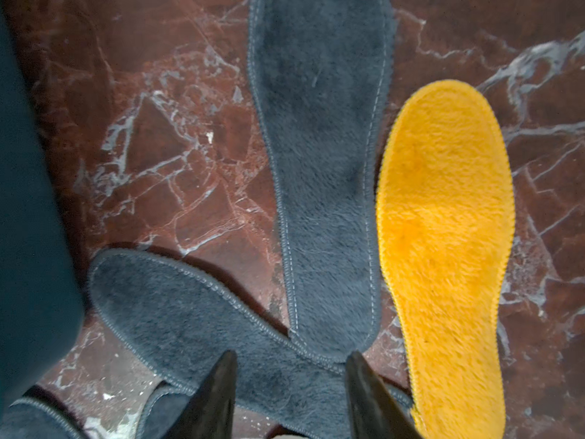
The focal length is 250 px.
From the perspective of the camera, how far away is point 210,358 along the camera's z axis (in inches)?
6.85

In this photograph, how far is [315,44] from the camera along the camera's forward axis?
14.5 cm

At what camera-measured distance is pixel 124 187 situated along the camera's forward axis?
164 mm

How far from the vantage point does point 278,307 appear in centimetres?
17.4

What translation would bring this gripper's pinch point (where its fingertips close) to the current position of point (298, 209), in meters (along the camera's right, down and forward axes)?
(0.005, -0.057, 0.064)

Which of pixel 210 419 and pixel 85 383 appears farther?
pixel 85 383

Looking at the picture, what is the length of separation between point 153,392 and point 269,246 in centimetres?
14.4

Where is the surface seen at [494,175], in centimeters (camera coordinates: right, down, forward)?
(11.7, -2.4, 14.5)

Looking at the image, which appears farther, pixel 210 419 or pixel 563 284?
pixel 563 284

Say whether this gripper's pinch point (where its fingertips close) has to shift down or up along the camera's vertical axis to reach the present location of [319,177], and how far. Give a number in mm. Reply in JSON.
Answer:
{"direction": "up", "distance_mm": 76}

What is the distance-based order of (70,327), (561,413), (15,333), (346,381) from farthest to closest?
(561,413), (70,327), (15,333), (346,381)

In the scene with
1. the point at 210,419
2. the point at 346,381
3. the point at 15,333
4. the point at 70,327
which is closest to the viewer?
the point at 210,419

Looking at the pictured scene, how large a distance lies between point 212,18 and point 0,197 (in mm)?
143

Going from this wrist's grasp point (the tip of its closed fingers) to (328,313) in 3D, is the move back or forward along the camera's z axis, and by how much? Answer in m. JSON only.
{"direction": "forward", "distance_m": 0.072}

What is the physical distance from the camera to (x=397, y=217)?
152mm

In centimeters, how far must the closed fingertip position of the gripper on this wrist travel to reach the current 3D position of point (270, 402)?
10.8

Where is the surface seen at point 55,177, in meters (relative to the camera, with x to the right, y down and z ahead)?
(-0.160, -0.026, 0.164)

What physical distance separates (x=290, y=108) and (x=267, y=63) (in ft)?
0.089

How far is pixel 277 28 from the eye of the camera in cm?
14.4

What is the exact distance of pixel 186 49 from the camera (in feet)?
0.490

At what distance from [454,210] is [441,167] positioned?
0.026 metres

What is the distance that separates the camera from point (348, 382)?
91mm

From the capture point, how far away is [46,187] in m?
0.150

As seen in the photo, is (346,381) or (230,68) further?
(230,68)

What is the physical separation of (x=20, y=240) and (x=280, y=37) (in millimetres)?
176

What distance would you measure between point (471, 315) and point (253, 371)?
148 mm

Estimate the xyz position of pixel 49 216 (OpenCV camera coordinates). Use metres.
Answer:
(-0.149, -0.002, 0.149)
